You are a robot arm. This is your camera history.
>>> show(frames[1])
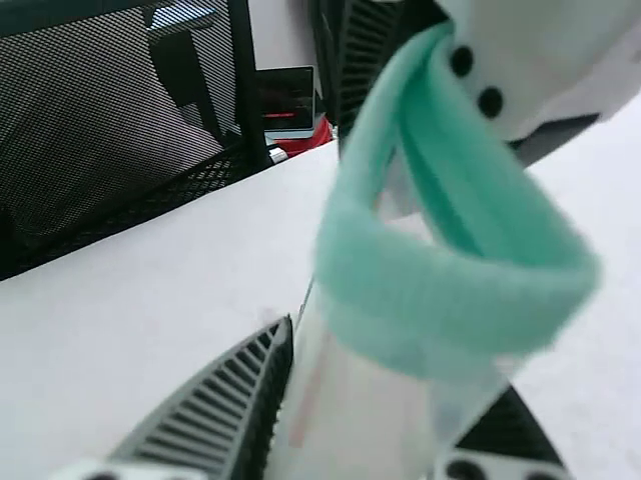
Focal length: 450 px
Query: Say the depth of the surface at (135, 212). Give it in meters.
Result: approx. 0.738 metres
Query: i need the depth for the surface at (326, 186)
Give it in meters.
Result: approx. 0.490 metres
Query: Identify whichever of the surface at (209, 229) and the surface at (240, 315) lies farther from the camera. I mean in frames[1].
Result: the surface at (209, 229)
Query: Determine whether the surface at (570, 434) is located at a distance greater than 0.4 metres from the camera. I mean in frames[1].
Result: nope
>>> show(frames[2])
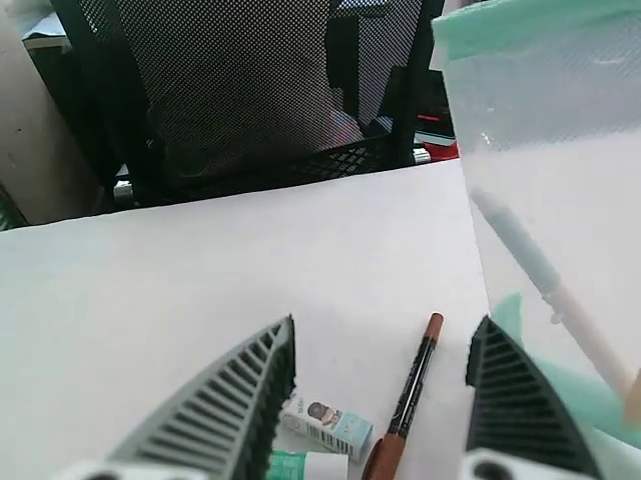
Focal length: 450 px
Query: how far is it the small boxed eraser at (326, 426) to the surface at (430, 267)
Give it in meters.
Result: approx. 0.172 metres
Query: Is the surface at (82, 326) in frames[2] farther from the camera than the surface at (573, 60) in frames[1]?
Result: yep
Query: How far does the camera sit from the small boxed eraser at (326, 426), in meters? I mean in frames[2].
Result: approx. 0.245 metres
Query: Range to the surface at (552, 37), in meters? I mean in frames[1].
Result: approx. 0.071 metres
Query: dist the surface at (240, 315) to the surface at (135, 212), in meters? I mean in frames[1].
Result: approx. 0.463 metres
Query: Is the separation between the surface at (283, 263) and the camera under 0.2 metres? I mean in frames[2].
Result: nope
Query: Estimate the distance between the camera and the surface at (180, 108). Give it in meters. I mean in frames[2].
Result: approx. 0.664 metres
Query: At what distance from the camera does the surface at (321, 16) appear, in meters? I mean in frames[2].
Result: approx. 0.614 metres
